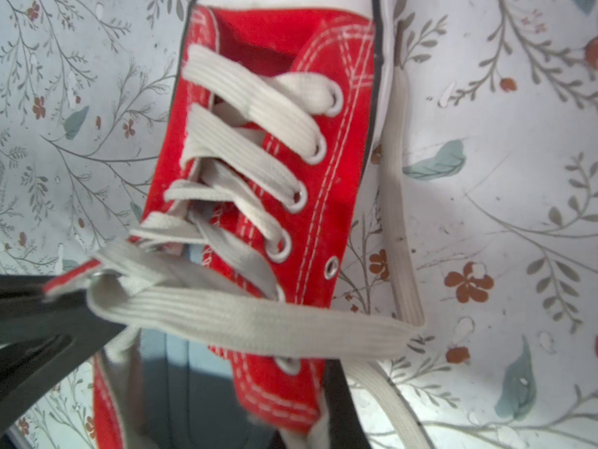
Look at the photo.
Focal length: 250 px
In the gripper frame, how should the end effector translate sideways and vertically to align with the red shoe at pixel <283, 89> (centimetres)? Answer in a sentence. The alignment correction needed for the red shoe at pixel <283, 89> in the tool frame is 1.2 centimeters left and 8.7 centimeters up.
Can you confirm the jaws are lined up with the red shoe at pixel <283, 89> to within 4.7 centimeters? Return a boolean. false
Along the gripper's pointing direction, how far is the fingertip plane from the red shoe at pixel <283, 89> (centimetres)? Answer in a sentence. The red shoe at pixel <283, 89> is 2.3 centimeters ahead.
